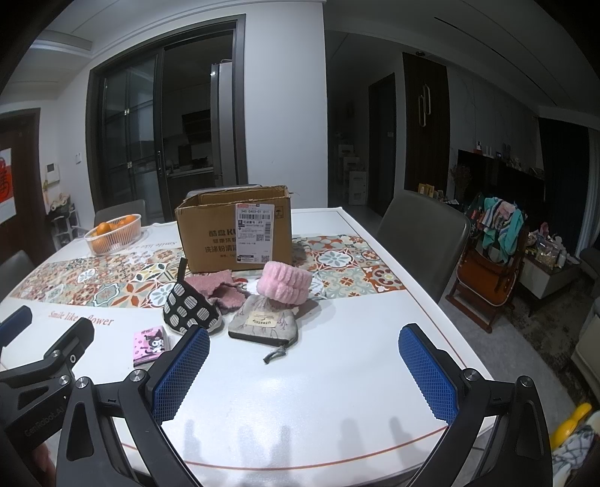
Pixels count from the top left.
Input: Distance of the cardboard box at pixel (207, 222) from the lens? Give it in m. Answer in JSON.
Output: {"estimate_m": 0.414}
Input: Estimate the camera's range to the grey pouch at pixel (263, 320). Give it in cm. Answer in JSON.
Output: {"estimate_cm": 31.7}
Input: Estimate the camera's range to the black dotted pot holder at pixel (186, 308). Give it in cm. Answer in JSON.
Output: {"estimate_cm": 29.1}
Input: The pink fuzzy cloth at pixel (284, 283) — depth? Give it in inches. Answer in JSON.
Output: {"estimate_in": 12.3}
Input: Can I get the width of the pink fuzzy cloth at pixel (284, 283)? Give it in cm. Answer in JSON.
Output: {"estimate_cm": 7.1}
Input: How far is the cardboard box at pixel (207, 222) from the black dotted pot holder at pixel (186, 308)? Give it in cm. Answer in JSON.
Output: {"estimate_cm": 18.7}
